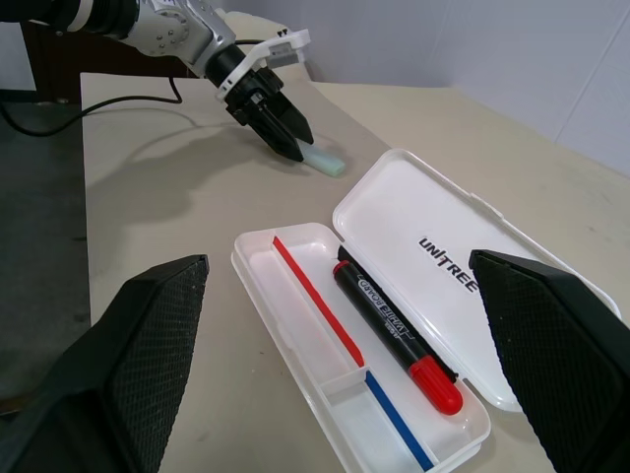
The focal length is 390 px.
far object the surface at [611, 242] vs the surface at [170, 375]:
The surface at [611, 242]
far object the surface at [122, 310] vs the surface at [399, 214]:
The surface at [399, 214]
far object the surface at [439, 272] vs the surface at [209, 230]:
The surface at [209, 230]
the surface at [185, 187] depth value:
16.2 inches
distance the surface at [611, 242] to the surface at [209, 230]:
19.4 inches
